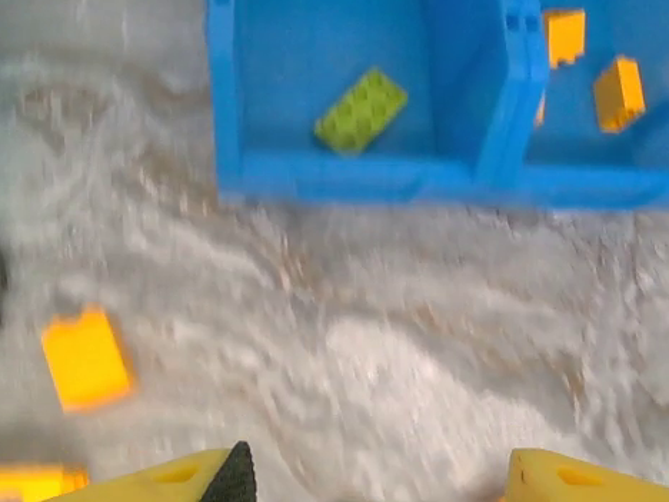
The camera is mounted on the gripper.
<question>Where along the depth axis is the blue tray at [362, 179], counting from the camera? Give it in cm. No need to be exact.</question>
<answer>31 cm.</answer>
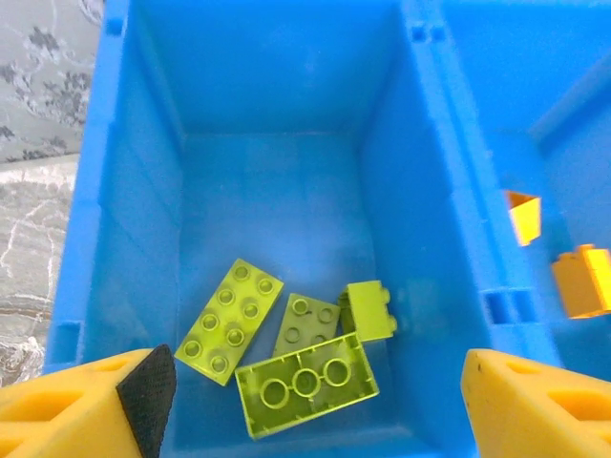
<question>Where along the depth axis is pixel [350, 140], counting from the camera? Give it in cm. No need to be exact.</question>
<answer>28 cm.</answer>
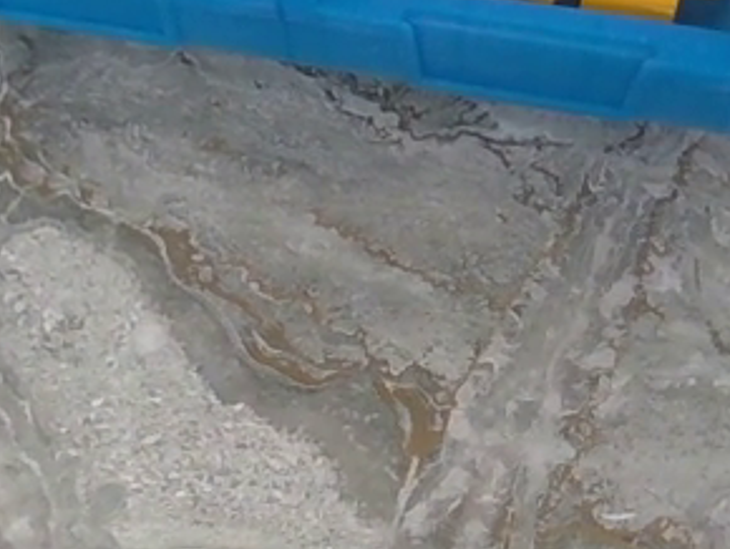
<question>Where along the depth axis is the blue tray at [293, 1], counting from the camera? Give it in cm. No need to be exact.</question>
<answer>30 cm.</answer>
